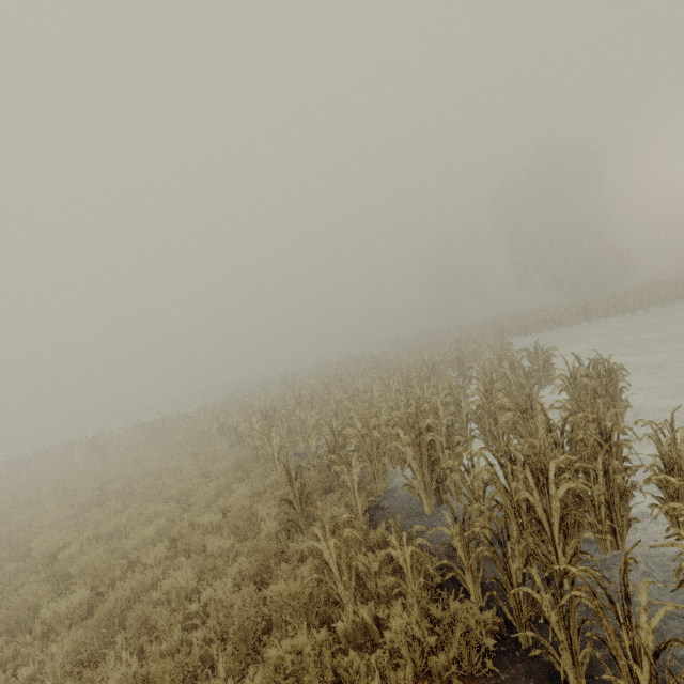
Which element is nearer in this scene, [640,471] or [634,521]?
[634,521]

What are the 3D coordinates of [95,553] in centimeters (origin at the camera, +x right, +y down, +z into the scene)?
(-525, 450, 729)

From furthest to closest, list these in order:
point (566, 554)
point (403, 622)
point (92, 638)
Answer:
point (92, 638) > point (566, 554) > point (403, 622)

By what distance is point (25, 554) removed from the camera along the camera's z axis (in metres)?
9.06

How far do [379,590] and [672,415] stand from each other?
491cm

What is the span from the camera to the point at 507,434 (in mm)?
4637

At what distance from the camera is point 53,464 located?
22.2m

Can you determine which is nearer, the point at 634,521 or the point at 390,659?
the point at 390,659

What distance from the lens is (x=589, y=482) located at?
4.31 metres

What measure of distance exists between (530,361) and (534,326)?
57.0 ft

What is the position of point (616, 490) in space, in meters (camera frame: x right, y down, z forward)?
(3.58, 1.93, 4.46)

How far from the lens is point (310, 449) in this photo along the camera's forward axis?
31.8 ft

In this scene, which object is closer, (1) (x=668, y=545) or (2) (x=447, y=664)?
(1) (x=668, y=545)

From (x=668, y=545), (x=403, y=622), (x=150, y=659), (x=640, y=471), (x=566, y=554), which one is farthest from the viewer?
(x=640, y=471)

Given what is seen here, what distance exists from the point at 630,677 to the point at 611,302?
29.8 metres

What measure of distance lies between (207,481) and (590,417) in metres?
11.3

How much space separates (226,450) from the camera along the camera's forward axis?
48.4ft

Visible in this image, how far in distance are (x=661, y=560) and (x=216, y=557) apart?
7.18 metres

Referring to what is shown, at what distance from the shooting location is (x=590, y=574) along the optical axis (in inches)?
108

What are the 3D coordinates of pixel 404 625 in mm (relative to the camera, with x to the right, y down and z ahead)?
(671, 3047, 3672)

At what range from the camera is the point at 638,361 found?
1355cm
